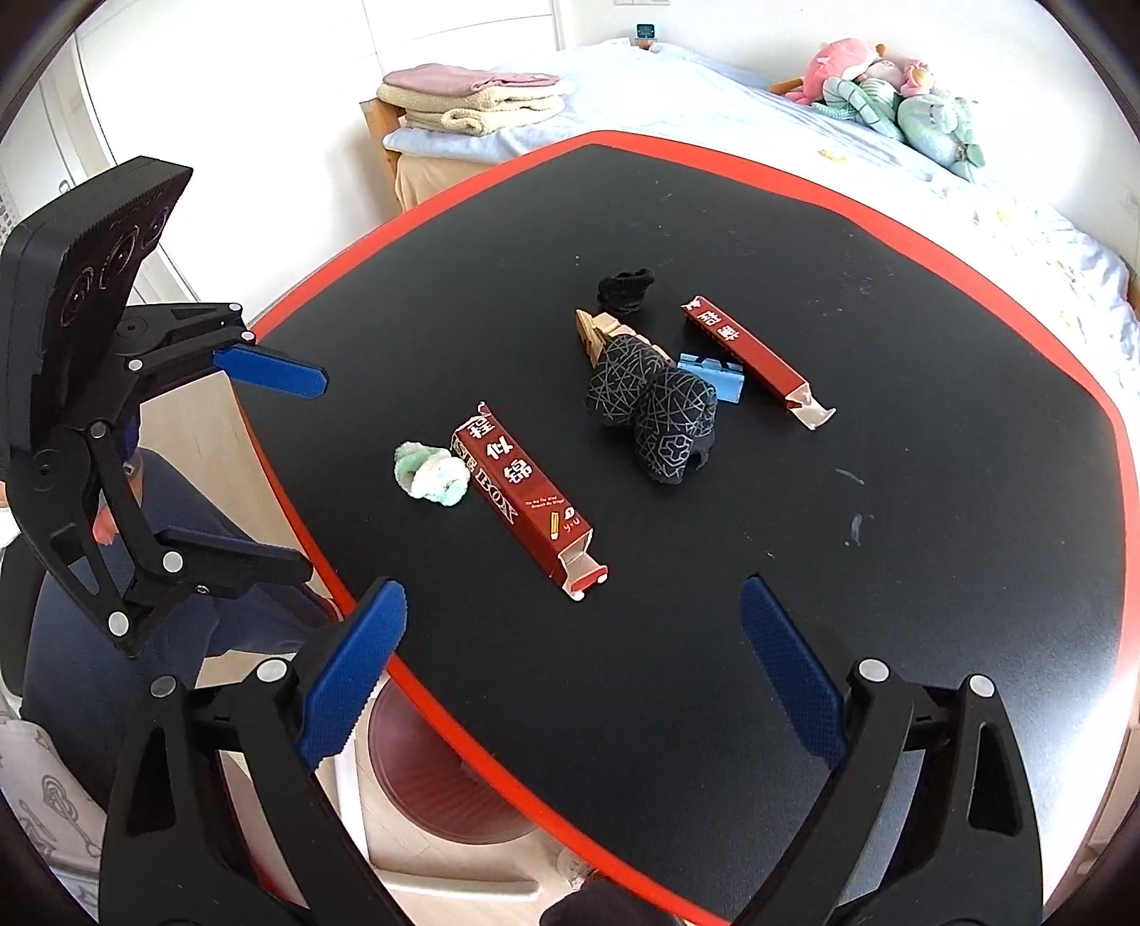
1. Verify: width of the green-and-white sock ball > 0.94 centimeters? Write 1 for yes and 0 for no.
1
2. Depth-wise, the torn-open red carton or the pink bin: which comes first? Reply in plain English.
The closer one is the torn-open red carton.
3. Tell me the distance from the camera to the green-and-white sock ball. (in cm) Roughly is fine. Reply in plain English.
I'd say 17 centimeters.
